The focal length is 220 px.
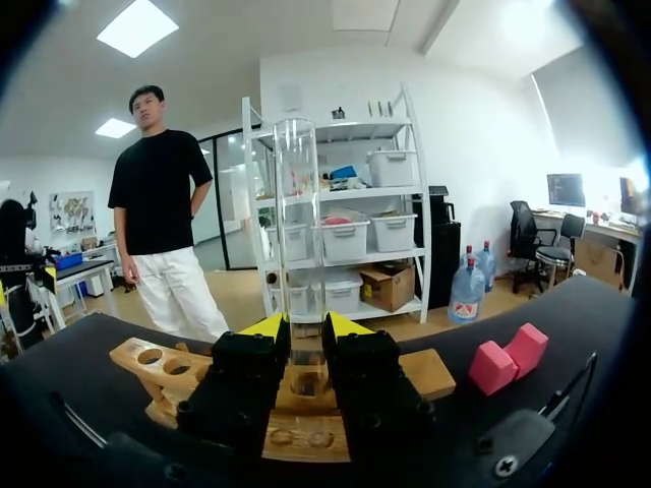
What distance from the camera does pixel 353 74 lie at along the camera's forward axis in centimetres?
159.2

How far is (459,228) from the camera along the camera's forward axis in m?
1.40

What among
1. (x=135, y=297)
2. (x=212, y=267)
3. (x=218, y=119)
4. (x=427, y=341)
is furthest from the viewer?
(x=212, y=267)

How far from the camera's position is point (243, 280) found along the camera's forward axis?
112.76 inches

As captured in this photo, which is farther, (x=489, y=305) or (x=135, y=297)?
(x=135, y=297)

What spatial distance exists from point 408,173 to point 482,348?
1.30m

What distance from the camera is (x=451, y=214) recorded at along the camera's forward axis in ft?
5.07

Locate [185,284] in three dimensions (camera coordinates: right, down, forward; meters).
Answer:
(-0.616, 0.227, 0.893)

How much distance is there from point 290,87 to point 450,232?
1.87m

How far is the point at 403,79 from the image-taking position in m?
1.53

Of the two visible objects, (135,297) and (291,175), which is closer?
(291,175)

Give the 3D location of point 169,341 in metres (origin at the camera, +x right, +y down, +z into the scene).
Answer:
(-0.222, 0.161, 0.249)

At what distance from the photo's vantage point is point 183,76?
5.523 feet

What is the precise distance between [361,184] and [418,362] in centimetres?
133.8

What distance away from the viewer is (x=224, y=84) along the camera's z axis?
2.06 m

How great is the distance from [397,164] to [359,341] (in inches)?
53.54

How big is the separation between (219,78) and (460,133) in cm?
276.7

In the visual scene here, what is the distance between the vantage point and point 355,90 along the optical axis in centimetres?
162.7

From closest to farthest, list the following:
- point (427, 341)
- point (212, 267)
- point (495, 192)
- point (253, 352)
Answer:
point (253, 352) < point (427, 341) < point (495, 192) < point (212, 267)

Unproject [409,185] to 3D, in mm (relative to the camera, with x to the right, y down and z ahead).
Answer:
(619, -334, 1259)

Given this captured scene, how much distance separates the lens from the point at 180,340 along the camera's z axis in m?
0.26

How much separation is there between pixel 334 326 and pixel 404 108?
2.10 m

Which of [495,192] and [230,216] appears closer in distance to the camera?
[495,192]
